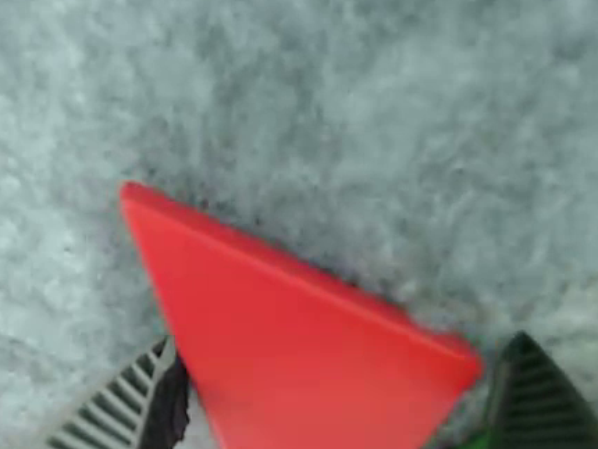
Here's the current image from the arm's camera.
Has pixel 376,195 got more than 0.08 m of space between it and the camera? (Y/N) Y
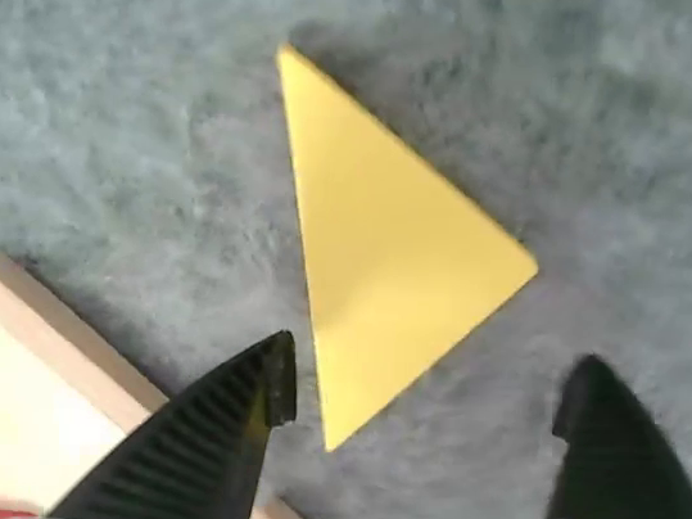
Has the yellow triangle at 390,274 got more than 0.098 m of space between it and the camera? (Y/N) Y
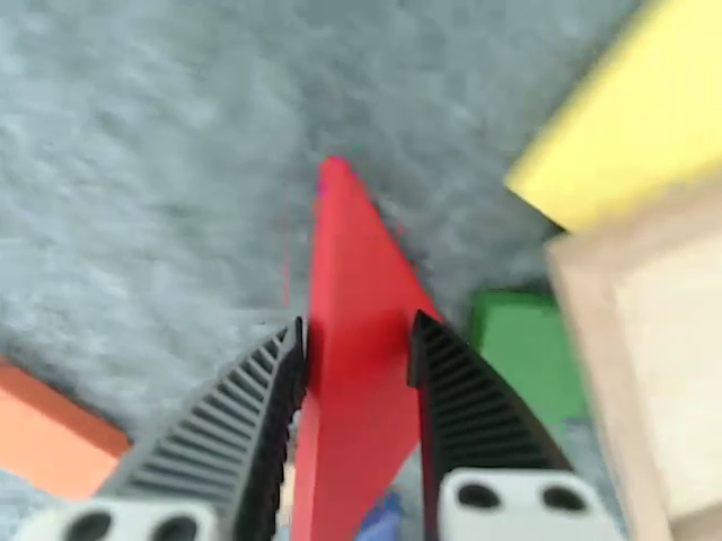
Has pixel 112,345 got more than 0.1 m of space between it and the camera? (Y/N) Y
